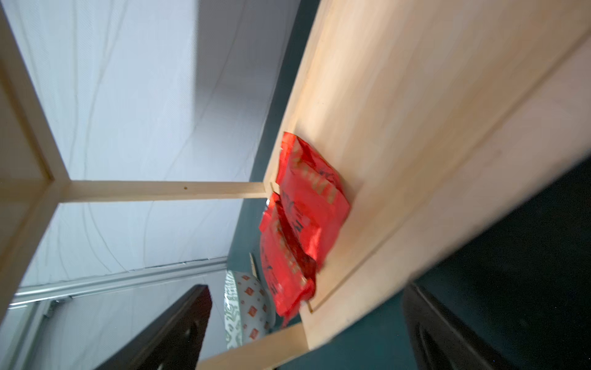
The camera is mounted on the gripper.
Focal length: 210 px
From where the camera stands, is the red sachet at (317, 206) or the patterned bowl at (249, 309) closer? the red sachet
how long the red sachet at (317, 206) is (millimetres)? 99 mm
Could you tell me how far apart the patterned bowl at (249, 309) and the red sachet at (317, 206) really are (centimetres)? 18.6 cm
